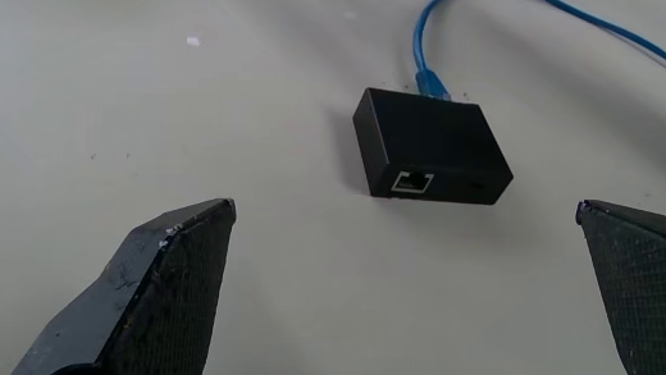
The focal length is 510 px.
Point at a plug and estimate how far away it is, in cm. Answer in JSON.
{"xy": [428, 147], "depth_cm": 19.8}
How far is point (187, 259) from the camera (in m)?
0.077
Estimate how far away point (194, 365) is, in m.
0.078
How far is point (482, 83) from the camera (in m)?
0.278
